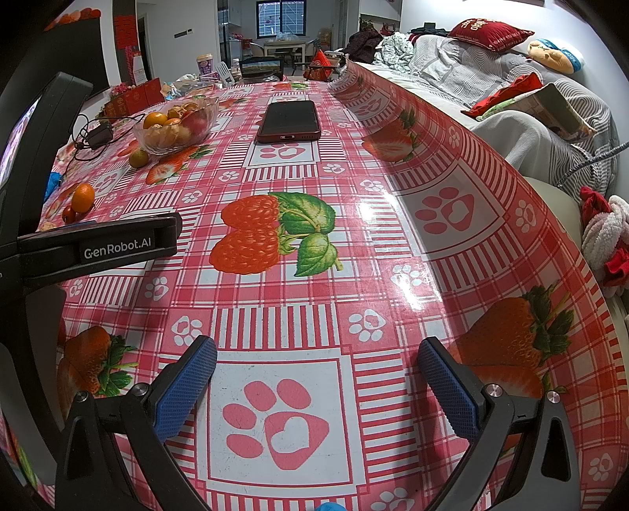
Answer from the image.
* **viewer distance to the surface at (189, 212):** 17.3cm.
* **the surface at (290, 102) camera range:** 32.4cm.
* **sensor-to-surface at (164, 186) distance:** 19.7cm.
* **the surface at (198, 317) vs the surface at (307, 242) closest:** The surface at (198, 317).
